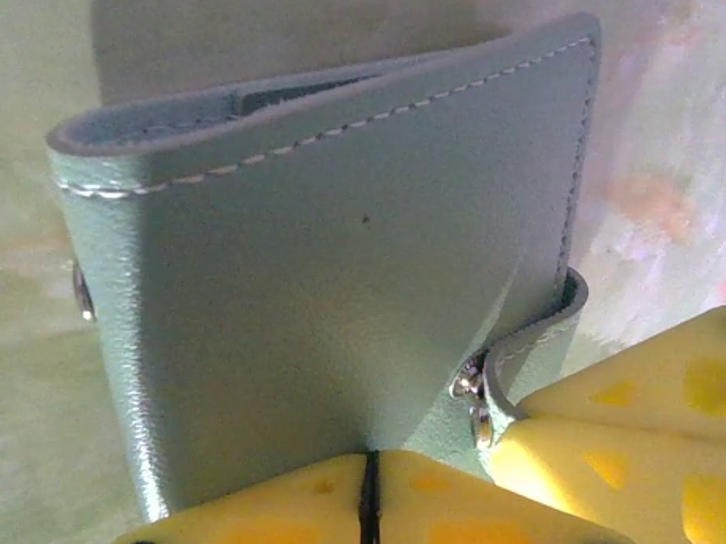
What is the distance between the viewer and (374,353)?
0.264 feet

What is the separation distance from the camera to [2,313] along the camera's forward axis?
62mm

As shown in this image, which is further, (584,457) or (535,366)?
(535,366)

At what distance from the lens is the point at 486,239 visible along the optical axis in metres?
0.09

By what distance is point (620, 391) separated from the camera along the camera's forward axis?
9.1 centimetres

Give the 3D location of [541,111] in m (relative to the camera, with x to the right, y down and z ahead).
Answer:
(0.024, -0.022, 0.083)

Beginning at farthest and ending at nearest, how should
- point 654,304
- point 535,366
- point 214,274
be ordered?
point 654,304
point 535,366
point 214,274

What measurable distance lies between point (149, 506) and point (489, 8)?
0.260 feet

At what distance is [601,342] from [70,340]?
0.481ft

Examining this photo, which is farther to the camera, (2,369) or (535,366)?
(535,366)

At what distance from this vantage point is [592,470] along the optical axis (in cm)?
8.3

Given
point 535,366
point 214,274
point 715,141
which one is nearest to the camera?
point 214,274

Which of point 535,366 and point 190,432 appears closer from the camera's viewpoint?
point 190,432

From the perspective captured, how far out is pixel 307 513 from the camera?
71 mm

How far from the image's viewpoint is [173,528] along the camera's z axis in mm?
66

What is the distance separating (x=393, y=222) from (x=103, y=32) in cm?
3.6

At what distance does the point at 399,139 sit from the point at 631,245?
11.5cm

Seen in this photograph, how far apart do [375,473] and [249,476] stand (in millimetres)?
17

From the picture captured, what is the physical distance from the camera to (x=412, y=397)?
91 millimetres

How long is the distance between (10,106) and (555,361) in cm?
9.6

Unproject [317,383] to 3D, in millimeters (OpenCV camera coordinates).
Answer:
(-6, 13, 75)

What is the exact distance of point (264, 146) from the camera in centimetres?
5.7

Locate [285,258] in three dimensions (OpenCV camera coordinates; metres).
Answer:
(-0.008, -0.001, 0.063)
